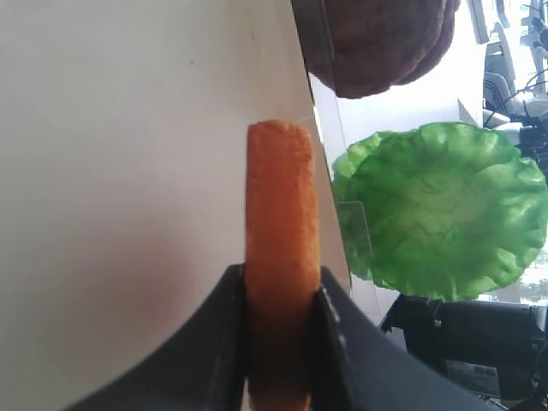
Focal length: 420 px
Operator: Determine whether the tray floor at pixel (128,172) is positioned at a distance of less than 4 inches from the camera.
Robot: no
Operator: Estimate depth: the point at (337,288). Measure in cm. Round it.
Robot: 10 centimetres
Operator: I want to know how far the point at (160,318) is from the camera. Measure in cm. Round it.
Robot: 17 centimetres
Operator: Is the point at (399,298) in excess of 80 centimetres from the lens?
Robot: no
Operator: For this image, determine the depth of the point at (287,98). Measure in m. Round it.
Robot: 0.23 metres
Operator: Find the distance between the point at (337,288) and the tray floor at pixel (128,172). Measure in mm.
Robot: 98 millimetres
